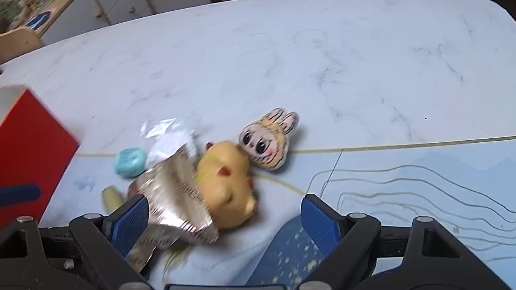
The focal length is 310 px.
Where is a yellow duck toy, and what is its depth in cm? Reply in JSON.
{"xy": [228, 181], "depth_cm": 22.3}
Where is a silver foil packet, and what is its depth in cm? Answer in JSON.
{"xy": [174, 201], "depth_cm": 22.4}
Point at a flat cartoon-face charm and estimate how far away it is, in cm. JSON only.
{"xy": [270, 142], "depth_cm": 25.7}
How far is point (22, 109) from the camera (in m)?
0.285
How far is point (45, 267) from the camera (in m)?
0.057
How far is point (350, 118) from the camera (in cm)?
28.1
